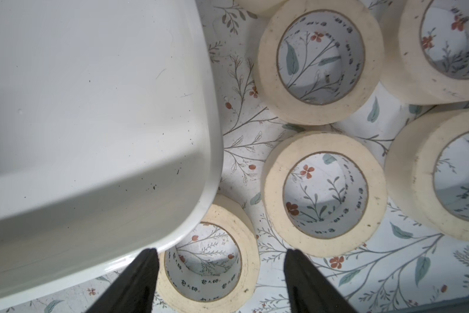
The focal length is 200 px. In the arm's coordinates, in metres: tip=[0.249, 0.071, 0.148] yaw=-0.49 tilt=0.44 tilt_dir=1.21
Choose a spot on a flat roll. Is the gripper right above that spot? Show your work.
Flat roll: pixel (209, 261)
Going straight down, the gripper lands at: (232, 188)
Error right in the image ≈ -0.028 m
Error up in the image ≈ -0.084 m
Image right, in the arm's axes = (cos(yaw), sin(yaw)) = (cos(-0.49), sin(-0.49)) = (0.882, -0.471)
Image up, in the arm's axes = (-sin(yaw), cos(yaw)) = (0.471, 0.882)
Move = error right × image right + error up × image up = -0.028 × (0.882, -0.471) + (-0.084) × (0.471, 0.882) = (-0.064, -0.061) m
New position = tip + move = (0.249, 0.071) + (-0.064, -0.061) = (0.185, 0.010) m
Length of the move = √((-0.064)² + (-0.061)²) = 0.088 m
Lined up (within 0.02 m)? 0.088 ≥ 0.02, so no
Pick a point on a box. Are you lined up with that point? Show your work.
Box: pixel (107, 126)
Going straight down, the gripper lands at: (232, 188)
Error right in the image ≈ -0.148 m
Error up in the image ≈ 0.069 m
Image right, in the arm's axes = (cos(yaw), sin(yaw)) = (cos(-0.49), sin(-0.49)) = (0.882, -0.471)
Image up, in the arm's axes = (-sin(yaw), cos(yaw)) = (0.471, 0.882)
Move = error right × image right + error up × image up = -0.148 × (0.882, -0.471) + 0.069 × (0.471, 0.882) = (-0.098, 0.131) m
New position = tip + move = (0.249, 0.071) + (-0.098, 0.131) = (0.151, 0.202) m
Length of the move = √((-0.098)² + 0.131²) = 0.164 m
Lined up (within 0.02 m)? 0.164 ≥ 0.02, so no
